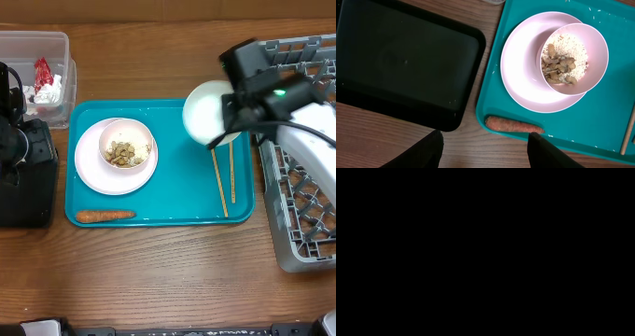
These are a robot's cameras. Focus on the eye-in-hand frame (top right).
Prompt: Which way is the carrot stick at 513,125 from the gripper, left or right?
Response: right

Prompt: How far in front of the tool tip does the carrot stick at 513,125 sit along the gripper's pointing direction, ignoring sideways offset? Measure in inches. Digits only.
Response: 6.2

